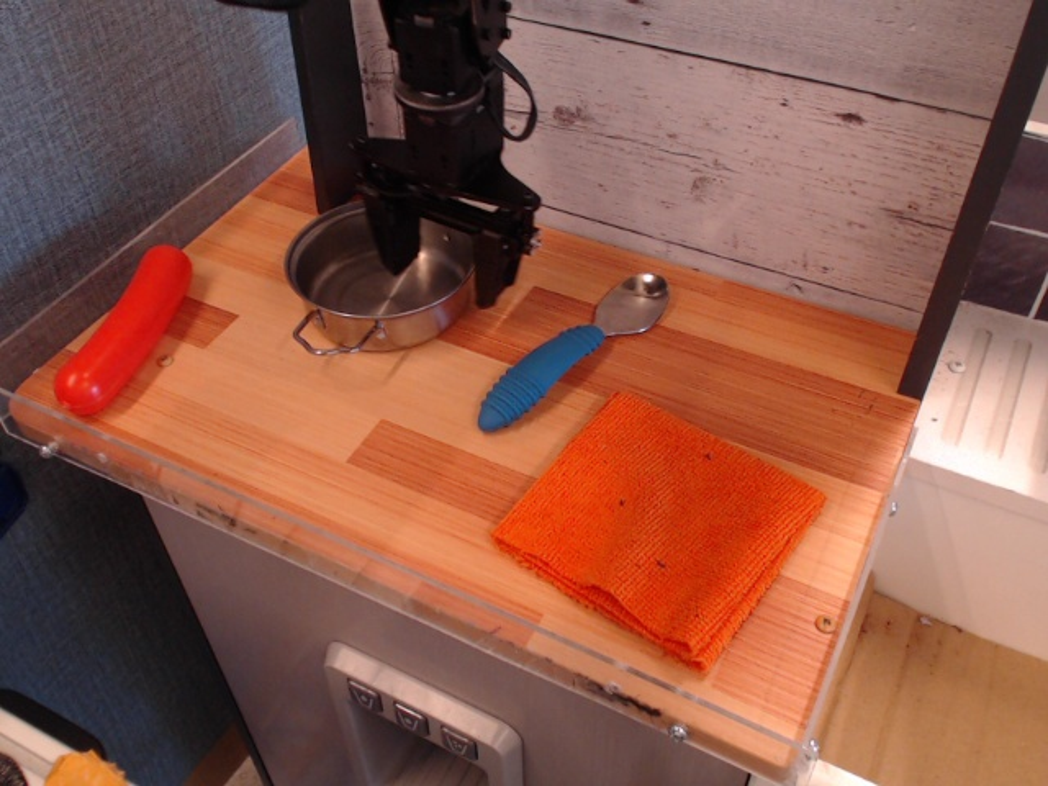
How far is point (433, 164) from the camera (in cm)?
45.5
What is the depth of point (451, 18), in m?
0.408
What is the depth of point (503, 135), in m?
0.480
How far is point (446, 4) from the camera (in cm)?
41.6
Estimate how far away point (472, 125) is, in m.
0.448
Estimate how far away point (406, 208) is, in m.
0.493
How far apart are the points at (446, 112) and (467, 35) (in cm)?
3.2
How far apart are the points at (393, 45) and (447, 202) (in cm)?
8.1
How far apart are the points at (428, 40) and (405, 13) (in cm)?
1.4
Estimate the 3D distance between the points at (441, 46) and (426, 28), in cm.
0.9
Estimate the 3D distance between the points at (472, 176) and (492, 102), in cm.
3.5
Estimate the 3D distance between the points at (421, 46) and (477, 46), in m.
0.023
